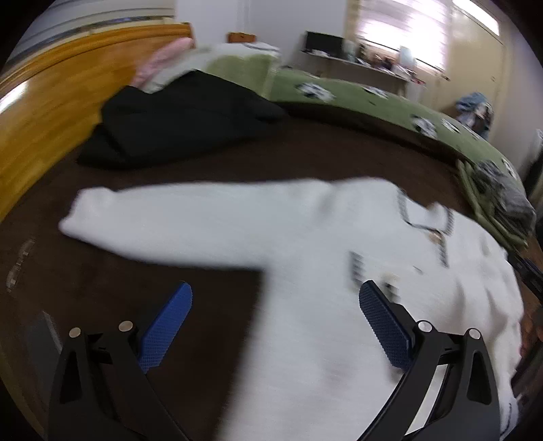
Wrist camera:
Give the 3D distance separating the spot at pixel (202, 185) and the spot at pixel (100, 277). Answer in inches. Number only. 8.2
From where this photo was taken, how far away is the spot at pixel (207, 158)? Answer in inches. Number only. 15.9
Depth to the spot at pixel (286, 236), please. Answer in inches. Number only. 9.9
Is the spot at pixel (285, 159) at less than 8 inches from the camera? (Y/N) N
